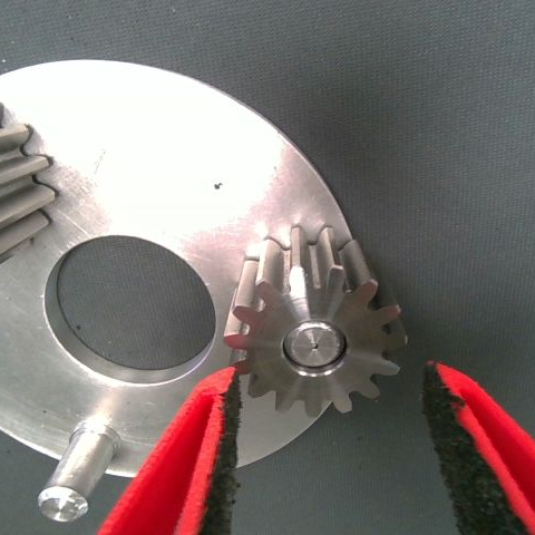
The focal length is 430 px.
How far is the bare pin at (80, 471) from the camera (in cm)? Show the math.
Real size ≈ 1.3 cm
Edge pixels: (60, 461), (98, 481)
Apparent size = sqrt((98 - 60)^2 + (481 - 461)^2) = 43 px
Distance = focal length * real size / apparent size = 430 * 1.3 / 43 = 13.0 cm
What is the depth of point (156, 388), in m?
0.14
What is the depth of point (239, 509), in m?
0.17
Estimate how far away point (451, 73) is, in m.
0.10
